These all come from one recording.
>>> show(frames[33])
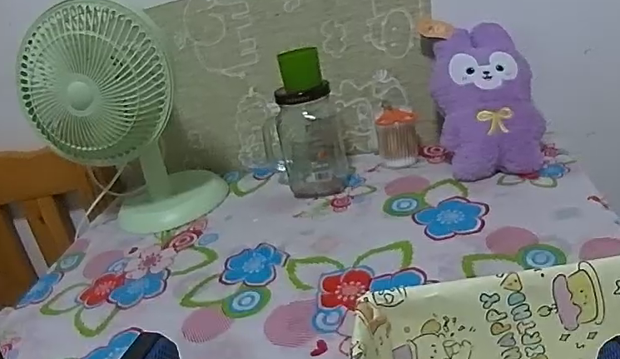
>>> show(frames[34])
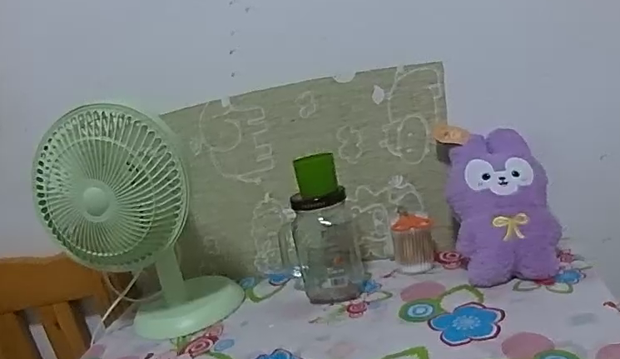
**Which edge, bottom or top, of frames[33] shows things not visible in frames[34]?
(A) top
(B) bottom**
B

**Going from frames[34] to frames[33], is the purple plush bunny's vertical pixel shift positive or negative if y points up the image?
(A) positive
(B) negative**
A

